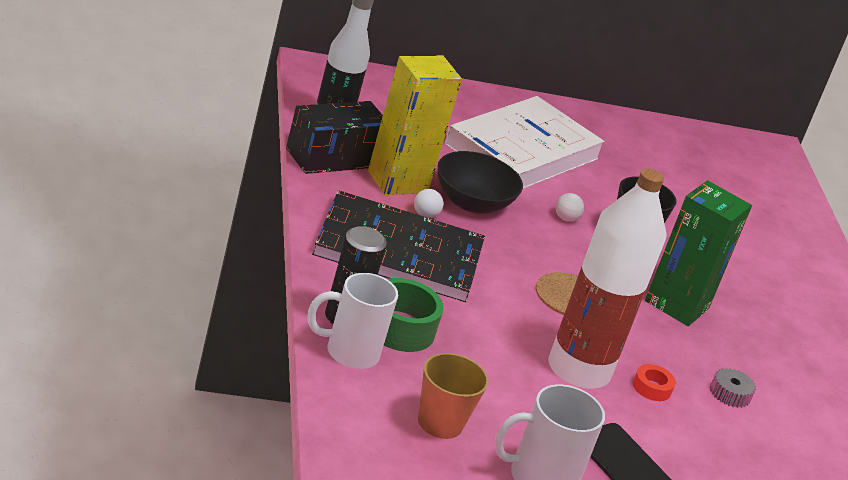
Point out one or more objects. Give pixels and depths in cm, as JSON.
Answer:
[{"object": "ball", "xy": [428, 203], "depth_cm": 259.0}]

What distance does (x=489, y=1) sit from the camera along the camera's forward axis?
9.568 feet

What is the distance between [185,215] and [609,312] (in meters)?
1.654

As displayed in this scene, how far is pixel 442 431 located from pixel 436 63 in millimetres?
614

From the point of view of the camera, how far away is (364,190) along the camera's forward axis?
263.7cm

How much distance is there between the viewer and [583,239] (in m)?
2.676

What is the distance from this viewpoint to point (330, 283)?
2.426m

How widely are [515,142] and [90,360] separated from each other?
0.995 meters

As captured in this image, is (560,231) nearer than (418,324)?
No

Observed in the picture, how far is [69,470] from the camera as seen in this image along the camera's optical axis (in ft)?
10.088

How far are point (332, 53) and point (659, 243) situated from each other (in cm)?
65.7

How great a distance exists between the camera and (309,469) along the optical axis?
211.1 centimetres

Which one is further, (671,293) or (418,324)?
(671,293)

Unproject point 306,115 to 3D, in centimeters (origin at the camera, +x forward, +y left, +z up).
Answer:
(262.0, 17.1, 18.1)

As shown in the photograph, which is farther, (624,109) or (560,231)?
(624,109)

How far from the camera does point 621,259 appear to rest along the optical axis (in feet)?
7.421

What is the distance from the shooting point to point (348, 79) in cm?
268.1

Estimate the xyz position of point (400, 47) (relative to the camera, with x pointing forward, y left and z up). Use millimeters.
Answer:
(2951, 38, 315)
